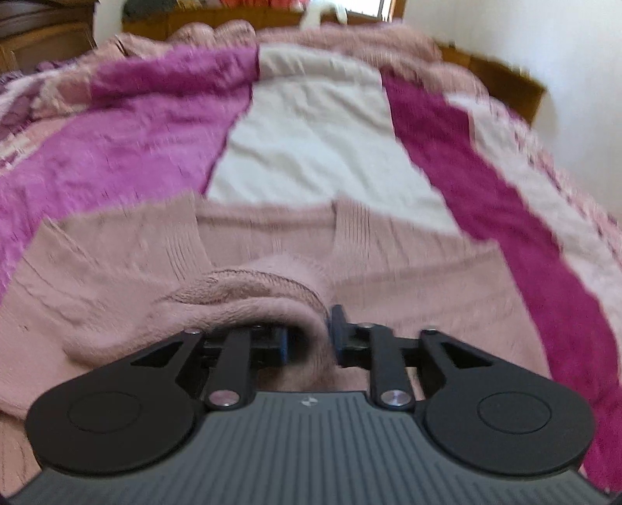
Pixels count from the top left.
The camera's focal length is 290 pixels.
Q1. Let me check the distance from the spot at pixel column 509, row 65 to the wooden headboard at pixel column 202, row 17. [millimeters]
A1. 2428

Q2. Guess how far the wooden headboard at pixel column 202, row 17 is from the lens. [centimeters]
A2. 157.3

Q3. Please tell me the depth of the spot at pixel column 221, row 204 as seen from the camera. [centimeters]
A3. 27.0

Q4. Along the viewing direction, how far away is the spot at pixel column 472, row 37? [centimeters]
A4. 196.1

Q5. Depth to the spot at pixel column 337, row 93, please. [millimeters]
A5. 503

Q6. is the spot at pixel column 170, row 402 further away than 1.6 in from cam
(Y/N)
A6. Y

